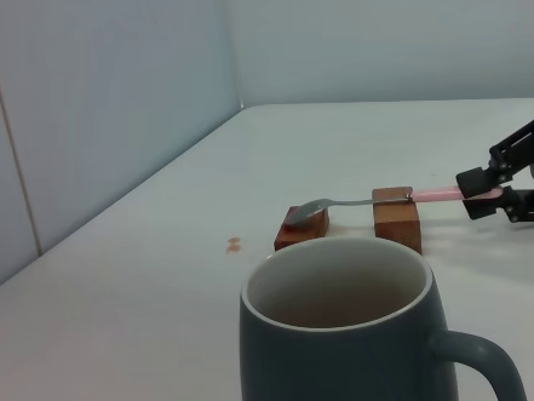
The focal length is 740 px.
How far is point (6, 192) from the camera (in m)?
0.557
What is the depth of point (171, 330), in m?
0.459
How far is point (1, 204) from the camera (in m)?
0.552
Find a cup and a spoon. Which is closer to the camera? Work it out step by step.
Cup: at (362, 362), depth ≈ 27.2 cm
Spoon: at (380, 199), depth ≈ 52.9 cm
Depths: 27.2 < 52.9
Answer: cup
